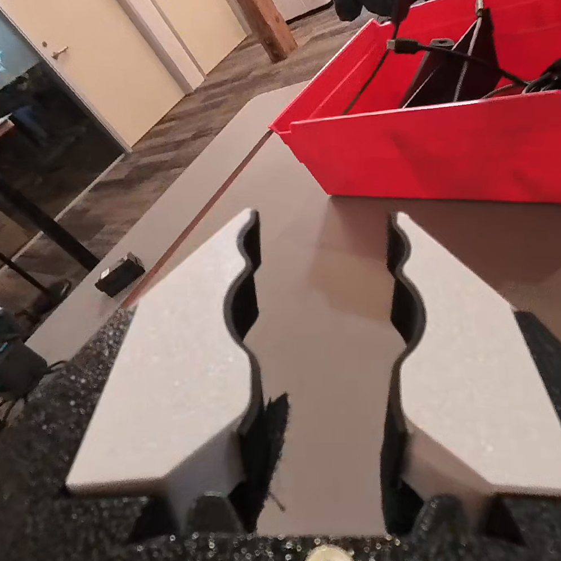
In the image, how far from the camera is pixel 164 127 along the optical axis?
4.20 meters

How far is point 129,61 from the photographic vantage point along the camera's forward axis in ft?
13.79

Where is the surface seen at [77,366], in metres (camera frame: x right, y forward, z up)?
(-0.035, 0.085, -0.015)

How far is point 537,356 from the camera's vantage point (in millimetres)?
80

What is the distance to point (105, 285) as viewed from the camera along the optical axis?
0.62 metres

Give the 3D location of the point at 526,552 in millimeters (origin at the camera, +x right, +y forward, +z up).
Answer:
(29, 51, -31)

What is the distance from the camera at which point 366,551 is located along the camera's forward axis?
52mm

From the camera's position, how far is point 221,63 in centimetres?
485.5

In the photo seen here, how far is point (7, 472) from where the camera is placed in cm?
6.9

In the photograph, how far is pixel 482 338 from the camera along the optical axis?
0.08 m

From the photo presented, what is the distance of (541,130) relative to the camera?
0.896 ft
